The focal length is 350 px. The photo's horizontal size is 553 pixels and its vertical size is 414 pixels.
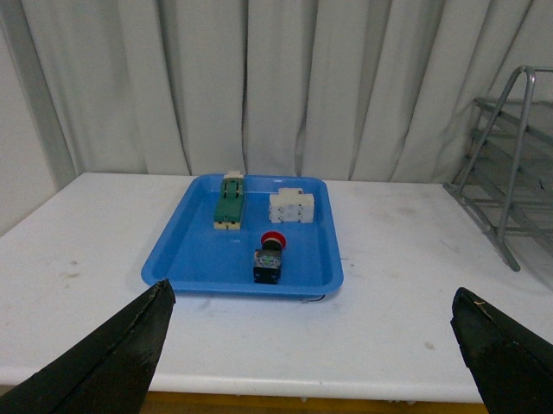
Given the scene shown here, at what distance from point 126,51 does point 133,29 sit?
1.57 inches

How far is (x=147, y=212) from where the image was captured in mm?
625

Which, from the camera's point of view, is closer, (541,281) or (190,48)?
(541,281)

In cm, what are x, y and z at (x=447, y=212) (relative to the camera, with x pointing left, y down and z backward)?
(-31.8, 0.1, -63.9)

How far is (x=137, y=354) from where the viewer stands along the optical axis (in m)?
0.08

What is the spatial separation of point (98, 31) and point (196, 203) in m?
0.34

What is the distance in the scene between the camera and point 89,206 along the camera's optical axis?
642 mm

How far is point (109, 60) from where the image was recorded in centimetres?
61.7

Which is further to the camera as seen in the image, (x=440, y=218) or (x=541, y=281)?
(x=440, y=218)

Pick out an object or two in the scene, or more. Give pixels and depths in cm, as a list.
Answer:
- button (269, 257): 46.7 cm
- blue tray (186, 260): 51.4 cm

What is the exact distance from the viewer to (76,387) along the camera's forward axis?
0.201ft

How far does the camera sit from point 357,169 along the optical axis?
2.384ft

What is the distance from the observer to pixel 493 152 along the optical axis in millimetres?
615

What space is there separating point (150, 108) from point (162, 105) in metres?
0.03

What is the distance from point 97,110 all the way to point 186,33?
243 mm

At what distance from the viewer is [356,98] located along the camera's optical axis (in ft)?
2.08

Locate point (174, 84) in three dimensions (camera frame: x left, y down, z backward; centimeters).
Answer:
(18.9, -23.9, -63.9)

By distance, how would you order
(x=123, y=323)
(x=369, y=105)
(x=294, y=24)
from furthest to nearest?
(x=369, y=105) > (x=294, y=24) > (x=123, y=323)
